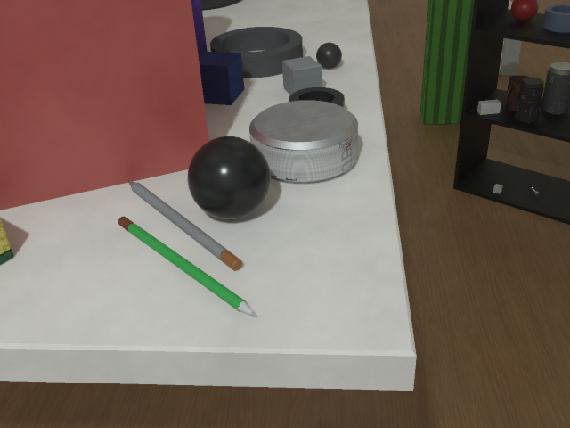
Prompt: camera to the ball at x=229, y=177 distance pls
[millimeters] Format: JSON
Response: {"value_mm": 398}

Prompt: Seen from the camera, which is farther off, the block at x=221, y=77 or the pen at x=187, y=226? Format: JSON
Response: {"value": "block"}

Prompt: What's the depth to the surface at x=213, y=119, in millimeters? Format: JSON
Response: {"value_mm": 579}

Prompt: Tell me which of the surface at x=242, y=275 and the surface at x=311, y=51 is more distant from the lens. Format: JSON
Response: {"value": "surface at x=311, y=51"}

